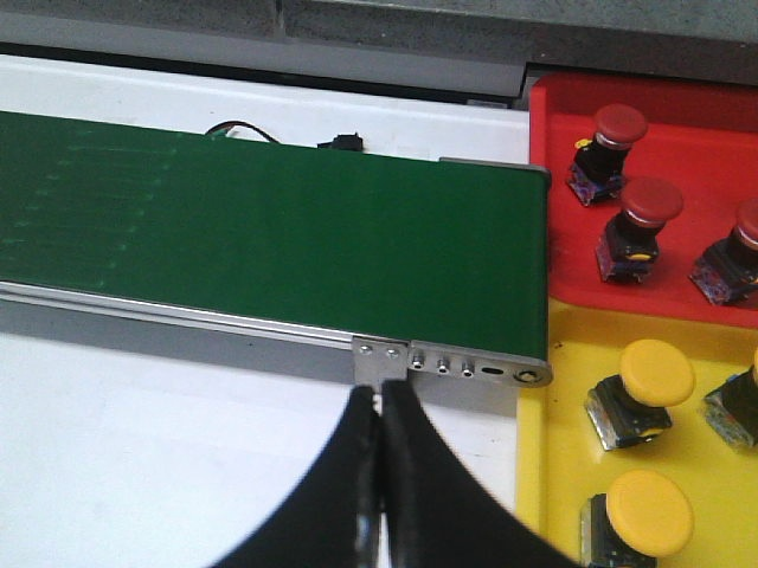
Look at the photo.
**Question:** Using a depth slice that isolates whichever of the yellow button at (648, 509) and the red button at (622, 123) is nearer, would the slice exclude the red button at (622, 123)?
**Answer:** yes

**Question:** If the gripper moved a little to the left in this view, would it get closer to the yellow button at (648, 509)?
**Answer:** no

